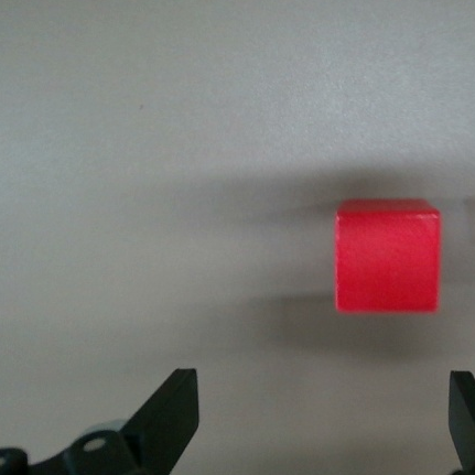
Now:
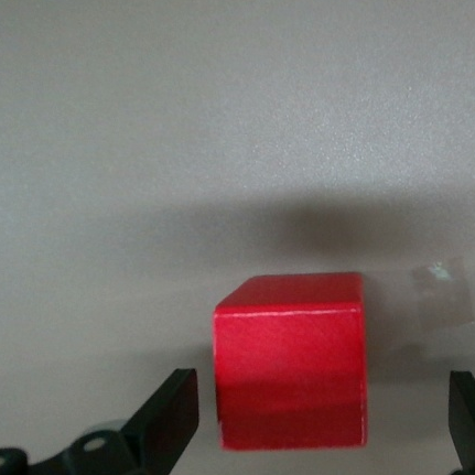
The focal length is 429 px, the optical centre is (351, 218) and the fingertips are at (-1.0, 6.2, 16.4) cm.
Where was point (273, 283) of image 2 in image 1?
[368, 202]
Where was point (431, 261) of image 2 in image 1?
out of view
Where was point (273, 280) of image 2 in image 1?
[367, 201]
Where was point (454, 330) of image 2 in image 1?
out of view
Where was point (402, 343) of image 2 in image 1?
[456, 252]
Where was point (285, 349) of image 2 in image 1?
[386, 241]
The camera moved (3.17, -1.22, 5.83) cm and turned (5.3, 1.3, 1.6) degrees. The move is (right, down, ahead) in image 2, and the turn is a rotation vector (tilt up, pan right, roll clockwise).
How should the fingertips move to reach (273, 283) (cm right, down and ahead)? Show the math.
Same point in image 1: (368, 202)
Lens distortion: small
Without the rotation = (368, 202) rotated by (-5.3, -1.3, -1.6) degrees = (358, 241)
Shift in x = 358 - 273 = 85 px
Pixels from centre = 358 - 351 = 7 px
Depth = (focal length * move right - pixels from centre * move ahead) / shift = (429 * 3.17 - 7 * 5.83) / 85 = (1359.93 - 40.81) / 85 = 1319.12 / 85 = 15.5 cm
Right of the camera = (x - centre x) * depth / focal length = (273 - 351) * 15.5 / 429 = -2.8 cm
Down from the camera = (y - centre y) * depth / focal length = (283 - 218) * 15.5 / 429 = 2.3 cm
From the fingertips = (right, down, depth) - fingertips = (-2.8, 2.3, 15.5) - (-1.0, 6.2, 16.4) = (-1.8, -3.9, -0.9) cm
Between the fingers? no
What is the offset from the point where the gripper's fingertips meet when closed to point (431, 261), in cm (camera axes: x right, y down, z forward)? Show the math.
Same point in image 1: out of view, so can't triangulate
Depth by eye: about 17.9 cm
Right of the camera = (x - centre x) * depth / focal length = (431 - 351) * 17.9 / 429 = 3.3 cm
Down from the camera = (y - centre y) * depth / focal length = (261 - 218) * 17.9 / 429 = 1.8 cm
From the fingertips = (right, down, depth) - fingertips = (3.3, 1.8, 17.9) - (-1.0, 6.2, 16.4) = (4.3, -4.4, 1.5) cm
Between the fingers? no
